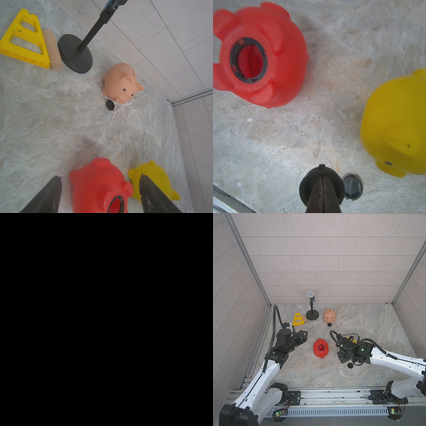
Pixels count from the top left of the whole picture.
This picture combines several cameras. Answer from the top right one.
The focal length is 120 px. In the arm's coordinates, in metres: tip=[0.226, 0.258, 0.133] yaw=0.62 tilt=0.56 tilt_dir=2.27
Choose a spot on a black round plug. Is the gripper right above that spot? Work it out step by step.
Black round plug: at (304, 186)
Where the gripper would land: (326, 149)
Offset right in the picture ≈ -0.013 m
Offset up in the picture ≈ -0.002 m
Picture right, in the arm's axes = (cos(yaw), sin(yaw)) = (cos(0.62), sin(0.62)) = (0.814, 0.581)
Picture up, in the arm's axes = (-sin(yaw), cos(yaw)) = (-0.581, 0.814)
Move = offset right × picture right + offset up × picture up = -0.013 × (0.814, 0.581) + (-0.002) × (-0.581, 0.814) = (-0.009, -0.009) m
Target = tip + move = (0.226, 0.258) + (-0.009, -0.009) = (0.217, 0.249) m
Length of the move = √((-0.009)² + (-0.009)²) = 0.013 m
Lined up (within 0.02 m)? 0.013 < 0.02, so yes
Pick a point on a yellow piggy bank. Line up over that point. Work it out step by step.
Yellow piggy bank: at (412, 125)
Where the gripper would land: (326, 149)
Offset right in the picture ≈ 0.083 m
Offset up in the picture ≈ 0.042 m
Picture right, in the arm's axes = (cos(yaw), sin(yaw)) = (cos(0.62), sin(0.62)) = (0.814, 0.581)
Picture up, in the arm's axes = (-sin(yaw), cos(yaw)) = (-0.581, 0.814)
Move = offset right × picture right + offset up × picture up = 0.083 × (0.814, 0.581) + 0.042 × (-0.581, 0.814) = (0.043, 0.082) m
Target = tip + move = (0.226, 0.258) + (0.043, 0.082) = (0.269, 0.340) m
Length of the move = √(0.043² + 0.082²) = 0.093 m
Already lined up (within 0.02 m)? 0.093 ≥ 0.02, so no
